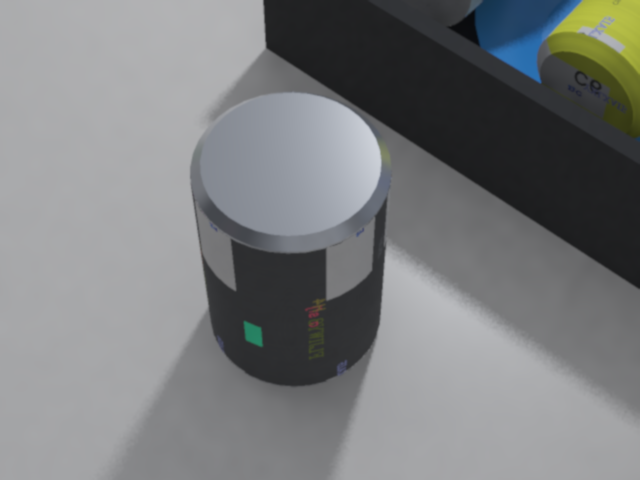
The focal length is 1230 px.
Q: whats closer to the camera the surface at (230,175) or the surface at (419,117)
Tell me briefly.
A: The nearer one is the surface at (230,175).
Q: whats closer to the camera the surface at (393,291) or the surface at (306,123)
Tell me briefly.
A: The nearer one is the surface at (306,123).
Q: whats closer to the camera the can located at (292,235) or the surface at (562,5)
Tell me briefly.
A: The nearer one is the can located at (292,235).
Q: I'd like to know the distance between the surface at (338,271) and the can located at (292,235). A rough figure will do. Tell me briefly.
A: 3 cm
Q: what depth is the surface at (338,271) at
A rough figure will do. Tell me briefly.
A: 45 cm or so.
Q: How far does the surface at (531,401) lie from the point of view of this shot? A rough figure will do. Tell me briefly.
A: Somewhere near 52 cm.
